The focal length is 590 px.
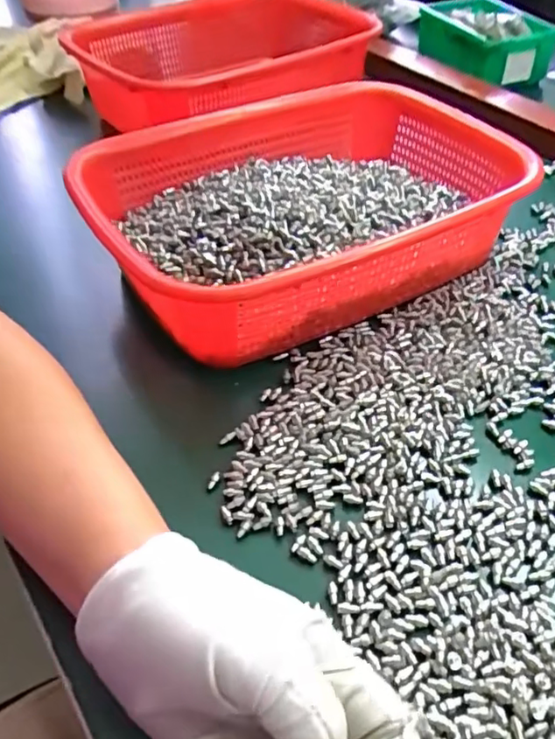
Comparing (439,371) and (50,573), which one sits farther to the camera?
(439,371)

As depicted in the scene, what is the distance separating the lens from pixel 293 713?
16.3cm

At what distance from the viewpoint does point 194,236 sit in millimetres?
398

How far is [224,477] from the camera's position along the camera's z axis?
11.97 inches

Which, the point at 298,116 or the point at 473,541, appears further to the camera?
the point at 298,116

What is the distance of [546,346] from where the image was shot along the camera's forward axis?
1.226 ft

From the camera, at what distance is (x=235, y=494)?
0.972 feet

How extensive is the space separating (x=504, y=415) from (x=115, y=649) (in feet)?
0.785

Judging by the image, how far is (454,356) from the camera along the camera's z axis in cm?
36.8

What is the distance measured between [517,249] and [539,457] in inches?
7.94

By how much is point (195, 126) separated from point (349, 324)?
20.3cm

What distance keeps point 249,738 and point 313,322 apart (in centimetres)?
23.6

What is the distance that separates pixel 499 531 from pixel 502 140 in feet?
0.927

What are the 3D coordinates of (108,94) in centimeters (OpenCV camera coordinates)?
(-15.4, -25.0, 57.5)

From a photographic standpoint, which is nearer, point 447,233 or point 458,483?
point 458,483

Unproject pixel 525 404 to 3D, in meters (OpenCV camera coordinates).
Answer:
(0.144, 0.020, 0.339)

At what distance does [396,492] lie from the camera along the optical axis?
294 mm

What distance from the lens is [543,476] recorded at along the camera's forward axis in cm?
30.1

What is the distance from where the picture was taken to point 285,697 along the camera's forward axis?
16.4 centimetres

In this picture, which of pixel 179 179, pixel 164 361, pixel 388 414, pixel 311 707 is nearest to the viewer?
pixel 311 707

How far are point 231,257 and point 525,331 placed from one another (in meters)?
0.195

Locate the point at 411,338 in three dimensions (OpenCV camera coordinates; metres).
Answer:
(0.085, -0.020, 0.377)

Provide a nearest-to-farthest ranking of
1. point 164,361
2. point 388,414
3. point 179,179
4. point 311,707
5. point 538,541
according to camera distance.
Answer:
point 311,707, point 538,541, point 388,414, point 164,361, point 179,179
